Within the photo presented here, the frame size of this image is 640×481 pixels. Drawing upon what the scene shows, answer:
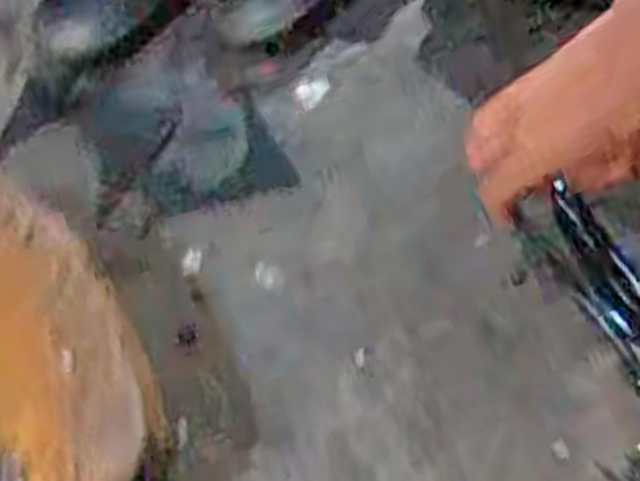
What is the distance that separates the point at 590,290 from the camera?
0.789 meters

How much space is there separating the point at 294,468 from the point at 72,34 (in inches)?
14.18

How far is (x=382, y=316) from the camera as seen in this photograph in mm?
805

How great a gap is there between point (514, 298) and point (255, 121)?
0.778 ft

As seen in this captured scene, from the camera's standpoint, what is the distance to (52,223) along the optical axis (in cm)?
78.7

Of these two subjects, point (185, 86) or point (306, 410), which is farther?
point (185, 86)

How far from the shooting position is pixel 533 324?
2.636 ft

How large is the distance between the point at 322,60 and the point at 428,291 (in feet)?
0.671

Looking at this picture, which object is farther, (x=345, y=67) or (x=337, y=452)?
(x=345, y=67)

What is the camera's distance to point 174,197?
828 millimetres

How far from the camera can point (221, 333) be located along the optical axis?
30.84 inches

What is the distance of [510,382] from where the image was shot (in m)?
0.795

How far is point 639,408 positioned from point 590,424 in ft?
0.114

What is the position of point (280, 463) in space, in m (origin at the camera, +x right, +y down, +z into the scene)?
(-0.026, 0.149, 0.769)

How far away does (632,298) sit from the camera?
78.5 cm

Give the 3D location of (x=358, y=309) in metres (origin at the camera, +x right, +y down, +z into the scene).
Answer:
(0.027, 0.049, 0.804)

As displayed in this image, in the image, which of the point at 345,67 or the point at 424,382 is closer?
the point at 424,382

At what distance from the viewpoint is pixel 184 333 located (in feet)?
2.544

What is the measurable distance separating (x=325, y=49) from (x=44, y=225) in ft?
0.842

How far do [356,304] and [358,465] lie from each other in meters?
0.111

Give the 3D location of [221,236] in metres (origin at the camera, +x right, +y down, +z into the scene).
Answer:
(-0.070, -0.003, 0.815)
